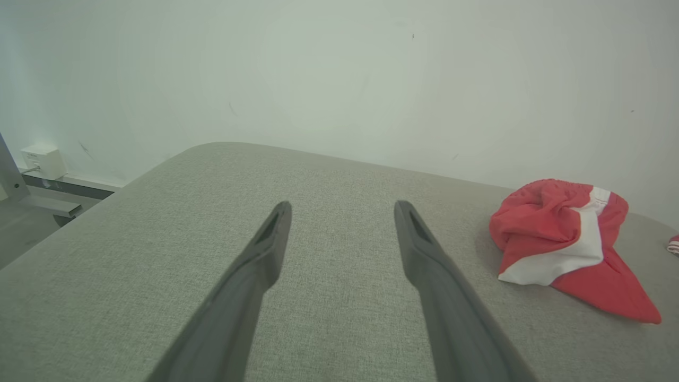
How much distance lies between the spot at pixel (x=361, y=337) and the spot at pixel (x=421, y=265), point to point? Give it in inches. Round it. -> The Euclidean distance from the spot at pixel (x=361, y=337) to the spot at pixel (x=421, y=265) measures 6 inches.
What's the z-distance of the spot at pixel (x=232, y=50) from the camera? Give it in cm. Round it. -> Along the camera's viewing axis, the spot at pixel (x=232, y=50) is 58 centimeters out.
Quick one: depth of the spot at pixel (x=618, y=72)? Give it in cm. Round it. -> In camera coordinates, the spot at pixel (x=618, y=72) has a depth of 54 centimeters.
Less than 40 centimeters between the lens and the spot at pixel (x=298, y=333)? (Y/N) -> Y
